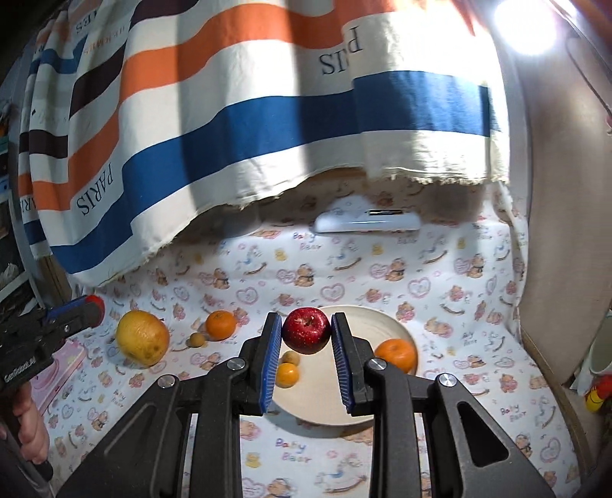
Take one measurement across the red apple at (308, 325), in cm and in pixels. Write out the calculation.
Actual size ≈ 2.6 cm
Edge pixels: (295, 351), (318, 309)
Size in pixels = √((318 − 295)² + (351 − 309)²) = 48 px
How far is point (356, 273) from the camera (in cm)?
32.9
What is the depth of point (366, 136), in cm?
22.7
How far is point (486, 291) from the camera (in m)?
0.283
